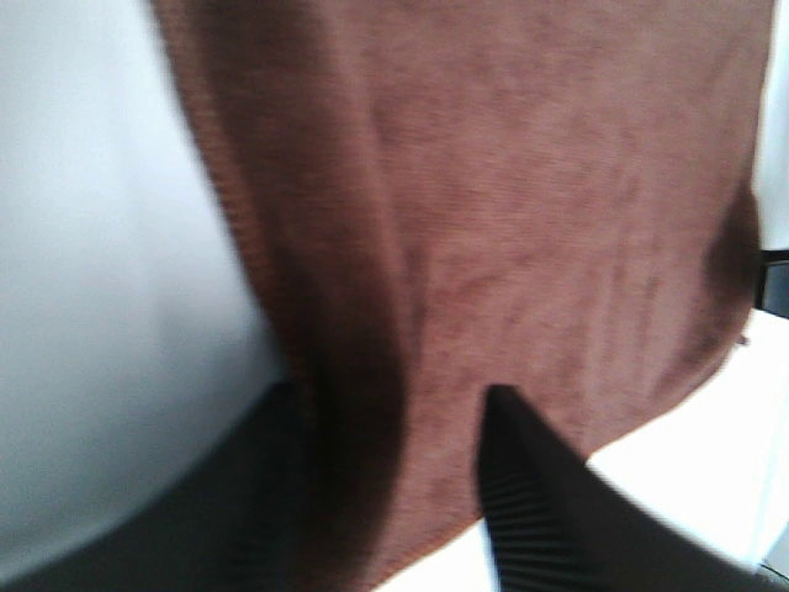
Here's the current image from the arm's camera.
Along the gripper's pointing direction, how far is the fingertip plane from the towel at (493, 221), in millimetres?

Along where the gripper points, the separation between its tips and the towel at (493, 221) is 59 millimetres.

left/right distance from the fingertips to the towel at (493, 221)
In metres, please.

The left/right gap between the gripper fingers and the towel at (493, 221) measures 0.03 metres right.

